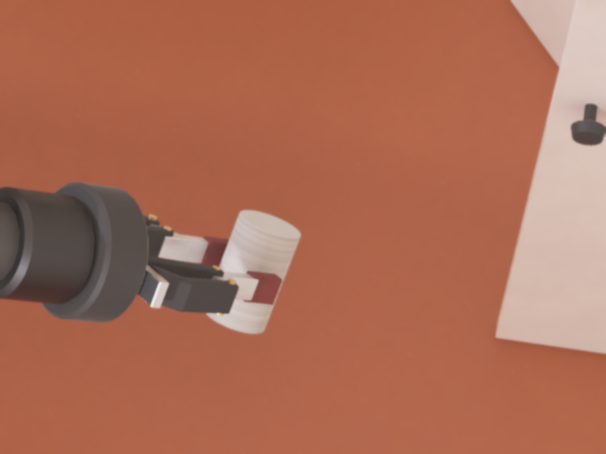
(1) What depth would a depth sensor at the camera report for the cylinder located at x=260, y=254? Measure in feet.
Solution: 4.1 ft
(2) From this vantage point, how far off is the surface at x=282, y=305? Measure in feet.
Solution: 7.5 ft
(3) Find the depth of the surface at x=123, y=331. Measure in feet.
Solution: 7.4 ft
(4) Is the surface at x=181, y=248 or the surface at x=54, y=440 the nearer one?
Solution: The surface at x=181, y=248
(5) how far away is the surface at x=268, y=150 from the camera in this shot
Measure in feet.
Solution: 7.7 ft
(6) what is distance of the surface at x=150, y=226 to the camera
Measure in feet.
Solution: 4.1 ft
